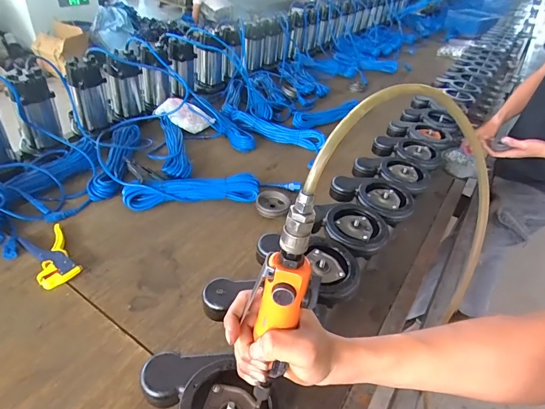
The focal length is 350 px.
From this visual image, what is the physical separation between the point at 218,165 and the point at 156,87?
384mm

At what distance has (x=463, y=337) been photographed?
35.7 cm

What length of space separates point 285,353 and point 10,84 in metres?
0.990

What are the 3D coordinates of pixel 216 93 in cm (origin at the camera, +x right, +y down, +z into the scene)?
(-24.2, -48.3, 153.5)

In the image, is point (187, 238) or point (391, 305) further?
point (187, 238)

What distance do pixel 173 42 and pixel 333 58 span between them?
107.0 centimetres

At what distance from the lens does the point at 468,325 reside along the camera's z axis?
0.373 m

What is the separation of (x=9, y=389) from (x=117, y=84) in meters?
0.928

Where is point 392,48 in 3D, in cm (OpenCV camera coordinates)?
(83.1, -107.9, 244.0)

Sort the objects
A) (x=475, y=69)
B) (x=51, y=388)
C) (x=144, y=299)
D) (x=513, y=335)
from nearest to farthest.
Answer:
(x=513, y=335)
(x=51, y=388)
(x=144, y=299)
(x=475, y=69)

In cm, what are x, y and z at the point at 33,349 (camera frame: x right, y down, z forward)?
(-41.1, 25.0, 60.7)

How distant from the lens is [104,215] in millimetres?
870

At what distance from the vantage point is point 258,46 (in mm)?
1727

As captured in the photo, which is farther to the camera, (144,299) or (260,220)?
(260,220)

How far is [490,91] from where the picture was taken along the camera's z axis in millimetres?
2012

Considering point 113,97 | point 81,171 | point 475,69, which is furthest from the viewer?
point 475,69

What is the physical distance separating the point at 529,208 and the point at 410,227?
0.394 metres

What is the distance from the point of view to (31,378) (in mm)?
571

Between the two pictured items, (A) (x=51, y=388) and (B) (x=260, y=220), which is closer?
(A) (x=51, y=388)

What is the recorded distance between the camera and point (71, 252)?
0.772 m

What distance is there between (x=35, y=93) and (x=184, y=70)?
1.728ft

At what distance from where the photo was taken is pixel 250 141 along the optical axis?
1164 mm

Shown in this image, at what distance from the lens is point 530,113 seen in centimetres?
112.5
